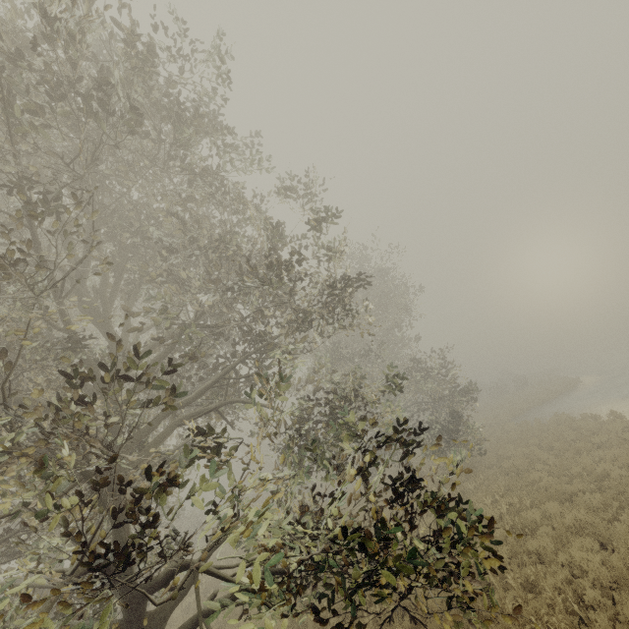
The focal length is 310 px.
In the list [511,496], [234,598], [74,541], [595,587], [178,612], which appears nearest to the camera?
[74,541]

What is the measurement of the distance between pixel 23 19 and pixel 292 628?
16.0 m

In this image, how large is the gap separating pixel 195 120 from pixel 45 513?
276 inches

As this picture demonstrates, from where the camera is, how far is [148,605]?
15016mm

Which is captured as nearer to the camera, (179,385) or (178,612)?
(179,385)

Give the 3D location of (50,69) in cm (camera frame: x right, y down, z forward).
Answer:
(-387, -360, 461)

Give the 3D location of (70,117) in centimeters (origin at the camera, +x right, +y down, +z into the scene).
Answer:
(-433, -350, 558)

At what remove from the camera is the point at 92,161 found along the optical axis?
17.7 feet

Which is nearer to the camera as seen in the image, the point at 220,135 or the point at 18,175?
the point at 18,175

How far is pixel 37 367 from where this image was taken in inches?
242

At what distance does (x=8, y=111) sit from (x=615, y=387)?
34672mm

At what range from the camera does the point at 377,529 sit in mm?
2949

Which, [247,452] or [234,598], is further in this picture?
[234,598]

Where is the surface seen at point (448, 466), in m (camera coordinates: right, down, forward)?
(2.11, 2.38, 4.94)

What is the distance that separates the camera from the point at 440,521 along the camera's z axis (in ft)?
14.5

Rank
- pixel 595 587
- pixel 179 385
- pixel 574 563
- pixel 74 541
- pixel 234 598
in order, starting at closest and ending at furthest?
pixel 179 385 → pixel 74 541 → pixel 234 598 → pixel 595 587 → pixel 574 563

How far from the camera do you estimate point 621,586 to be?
623 cm

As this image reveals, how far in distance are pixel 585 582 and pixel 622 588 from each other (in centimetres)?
58

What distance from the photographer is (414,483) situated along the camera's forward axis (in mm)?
4199

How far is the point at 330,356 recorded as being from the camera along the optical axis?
1673 cm

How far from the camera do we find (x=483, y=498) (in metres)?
12.3

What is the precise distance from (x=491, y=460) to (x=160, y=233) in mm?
18721
